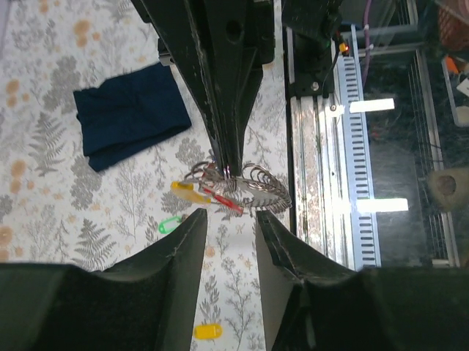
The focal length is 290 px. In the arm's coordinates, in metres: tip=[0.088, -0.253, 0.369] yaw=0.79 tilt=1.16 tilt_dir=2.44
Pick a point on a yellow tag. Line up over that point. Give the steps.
Yellow tag: pixel (206, 332)
Spot straight below the gripper: (269, 245)
Offset right in the image ≈ -0.109 m
Offset up in the image ≈ -0.140 m
Image right, in the arm's axes = (cos(yaw), sin(yaw)) = (cos(0.79), sin(0.79)) = (0.704, 0.710)
Image up, in the arm's axes = (-sin(yaw), cos(yaw)) = (-0.710, 0.704)
Move = offset right · image right + offset up · image up = -0.109 · (0.704, 0.710) + (-0.140) · (-0.710, 0.704) = (0.023, -0.176) m
Goal = tip + move = (0.088, -0.253) + (0.023, -0.176) = (0.111, -0.429) m
Distance to move = √(0.023² + (-0.176)²) = 0.177 m
Lined up before moving (within 0.02 m)? 0.177 ≥ 0.02, so no
